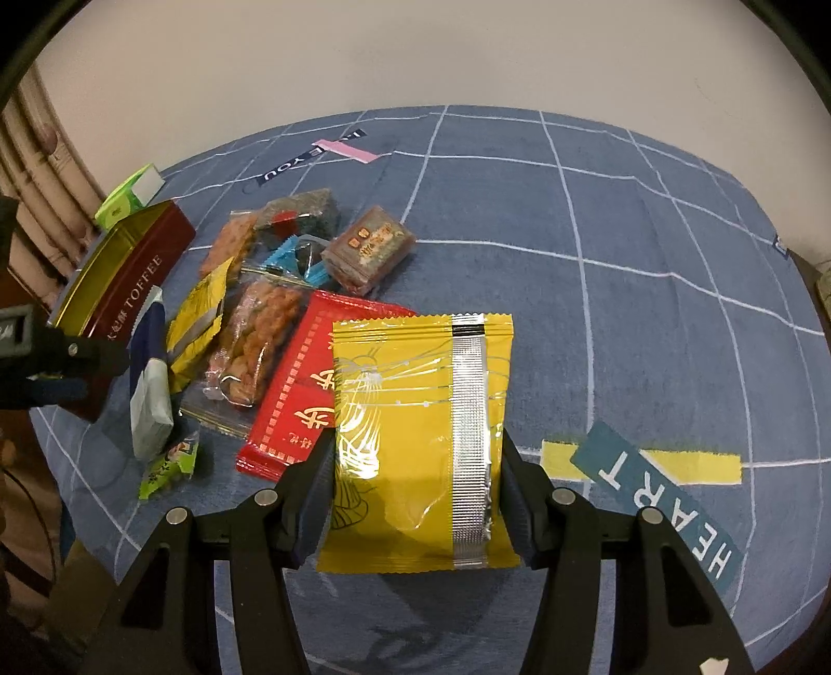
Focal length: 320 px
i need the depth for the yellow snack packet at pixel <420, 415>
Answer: 104 mm
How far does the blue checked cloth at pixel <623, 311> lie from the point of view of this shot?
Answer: 161 mm
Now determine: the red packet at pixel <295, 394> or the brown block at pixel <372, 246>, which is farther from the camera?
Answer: The brown block
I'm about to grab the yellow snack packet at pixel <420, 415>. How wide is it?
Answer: 55 mm
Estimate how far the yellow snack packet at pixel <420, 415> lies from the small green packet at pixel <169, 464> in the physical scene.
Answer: 147 mm
